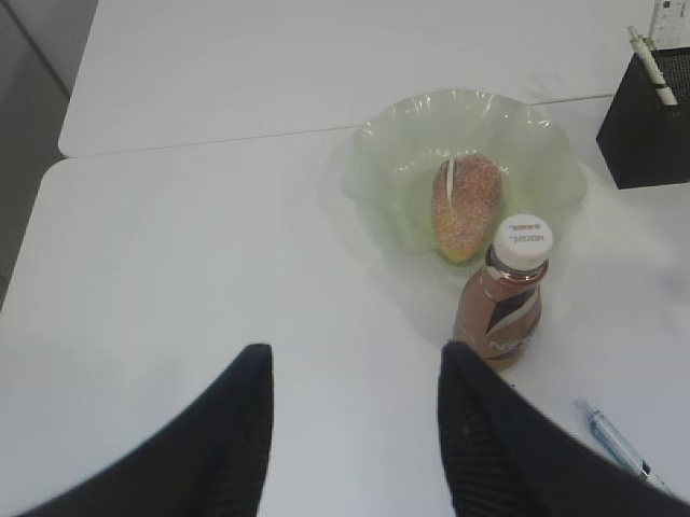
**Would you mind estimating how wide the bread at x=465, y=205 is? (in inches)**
2 in

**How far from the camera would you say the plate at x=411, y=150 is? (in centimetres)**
56 cm

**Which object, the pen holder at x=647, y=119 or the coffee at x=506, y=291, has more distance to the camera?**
the pen holder

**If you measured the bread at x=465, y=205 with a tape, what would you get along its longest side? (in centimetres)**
10 cm

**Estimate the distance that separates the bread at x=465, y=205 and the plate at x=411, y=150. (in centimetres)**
12 cm

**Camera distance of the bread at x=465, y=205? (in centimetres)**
46 cm

